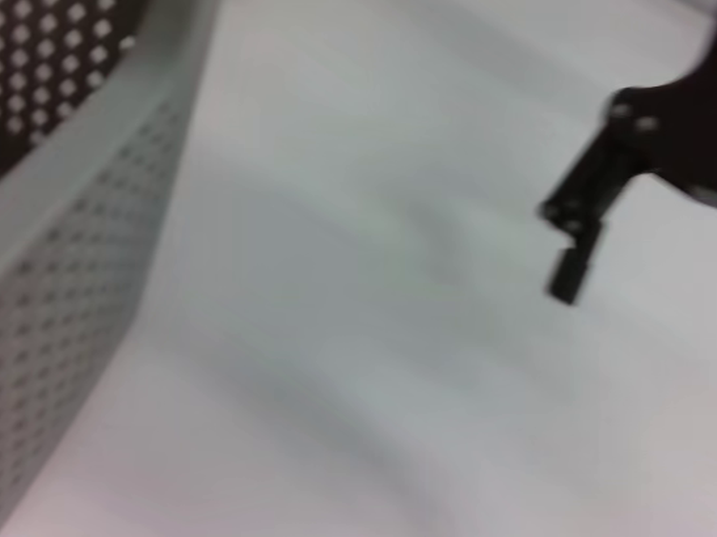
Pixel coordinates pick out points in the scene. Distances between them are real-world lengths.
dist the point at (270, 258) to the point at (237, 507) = 116 mm
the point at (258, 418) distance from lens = 298 mm
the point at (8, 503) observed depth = 231 mm
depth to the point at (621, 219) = 467 mm
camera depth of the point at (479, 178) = 444 mm
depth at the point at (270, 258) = 351 mm
